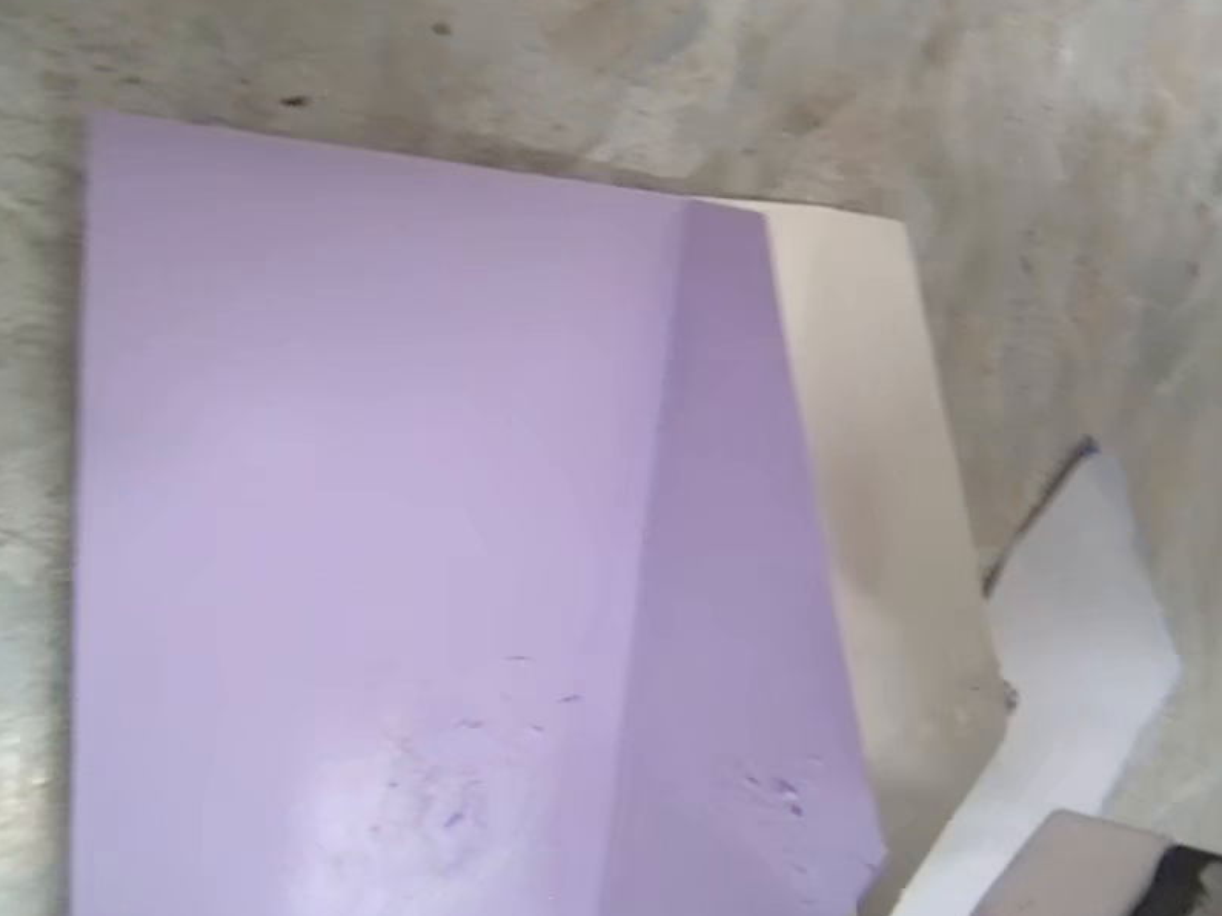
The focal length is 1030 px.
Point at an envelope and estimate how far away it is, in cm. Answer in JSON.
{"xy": [331, 575], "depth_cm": 17.8}
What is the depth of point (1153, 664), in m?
0.370
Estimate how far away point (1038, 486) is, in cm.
30.4
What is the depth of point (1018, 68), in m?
0.257
